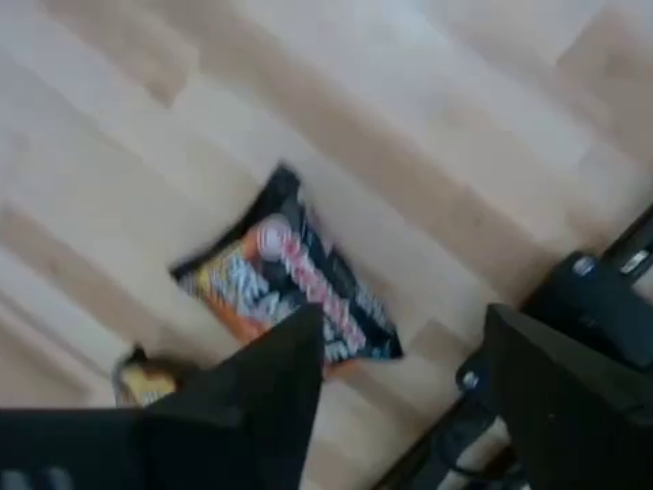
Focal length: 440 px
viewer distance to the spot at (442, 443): 31.2cm.
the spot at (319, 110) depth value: 30.0cm.
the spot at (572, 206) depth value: 27.8cm.
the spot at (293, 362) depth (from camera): 7.4cm.
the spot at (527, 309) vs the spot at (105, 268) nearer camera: The spot at (527, 309).
